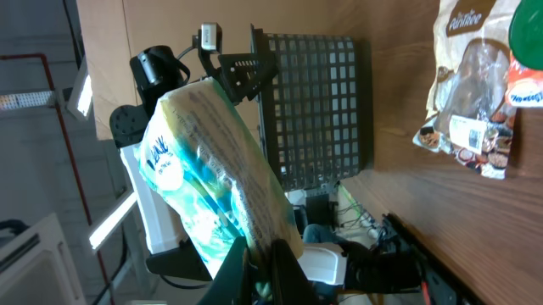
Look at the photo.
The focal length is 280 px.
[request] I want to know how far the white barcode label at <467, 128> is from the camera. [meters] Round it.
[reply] Roughly 0.34 meters.
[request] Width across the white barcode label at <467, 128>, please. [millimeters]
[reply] Roughly 42 millimeters.
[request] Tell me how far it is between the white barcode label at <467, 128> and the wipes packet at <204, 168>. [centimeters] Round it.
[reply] Roughly 36 centimeters.
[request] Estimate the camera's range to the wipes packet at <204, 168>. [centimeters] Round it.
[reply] Roughly 9 centimeters.
